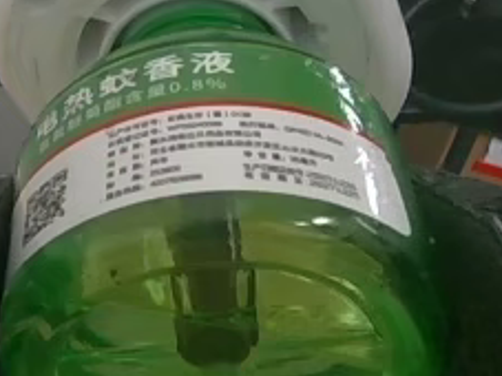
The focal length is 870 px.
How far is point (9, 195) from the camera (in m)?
0.088
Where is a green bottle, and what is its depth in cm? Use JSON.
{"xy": [220, 306], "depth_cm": 7.5}
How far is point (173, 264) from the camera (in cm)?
7.2
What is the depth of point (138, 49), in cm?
8.7
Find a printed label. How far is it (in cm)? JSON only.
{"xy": [191, 149], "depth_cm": 7.5}
